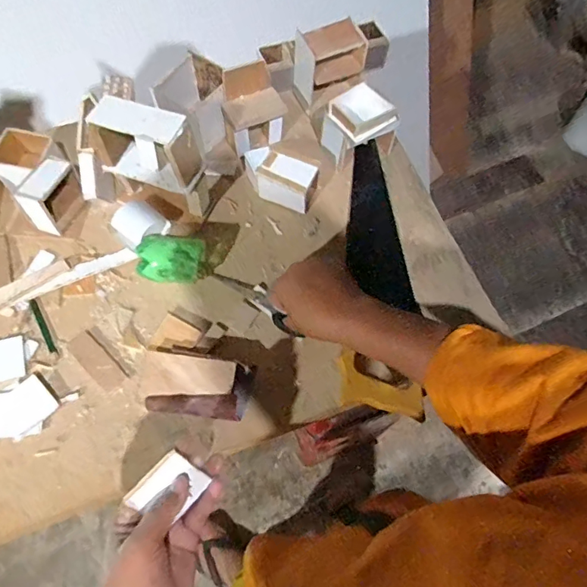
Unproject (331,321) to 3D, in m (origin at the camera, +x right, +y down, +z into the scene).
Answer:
(0.038, 0.028, 0.475)

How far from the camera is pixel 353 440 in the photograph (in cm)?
131.9

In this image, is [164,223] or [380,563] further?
[164,223]

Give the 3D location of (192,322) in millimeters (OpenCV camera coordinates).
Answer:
(-124, 36, 580)

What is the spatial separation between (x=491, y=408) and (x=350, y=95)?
436 mm

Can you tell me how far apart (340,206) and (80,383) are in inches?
15.85

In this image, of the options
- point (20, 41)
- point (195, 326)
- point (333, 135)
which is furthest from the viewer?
point (20, 41)

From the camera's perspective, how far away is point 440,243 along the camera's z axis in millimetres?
640

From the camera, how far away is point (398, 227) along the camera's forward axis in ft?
2.148

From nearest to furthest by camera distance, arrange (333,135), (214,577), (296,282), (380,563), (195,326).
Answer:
(380,563), (296,282), (195,326), (333,135), (214,577)

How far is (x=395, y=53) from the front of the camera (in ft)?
4.235

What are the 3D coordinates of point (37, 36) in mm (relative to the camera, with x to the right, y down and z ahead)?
(-529, -532, 979)

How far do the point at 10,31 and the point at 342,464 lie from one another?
4.189ft

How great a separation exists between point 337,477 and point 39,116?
3.793ft

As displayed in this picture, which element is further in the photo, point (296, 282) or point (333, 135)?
point (333, 135)

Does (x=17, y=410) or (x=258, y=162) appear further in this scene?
(x=258, y=162)

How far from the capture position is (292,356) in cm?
56.8

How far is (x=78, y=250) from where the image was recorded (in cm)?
62.3

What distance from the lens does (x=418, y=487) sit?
4.285 ft

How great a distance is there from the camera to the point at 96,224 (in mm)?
645

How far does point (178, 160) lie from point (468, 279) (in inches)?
15.34

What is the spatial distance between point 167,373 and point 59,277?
20.1 cm

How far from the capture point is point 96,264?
0.615 m
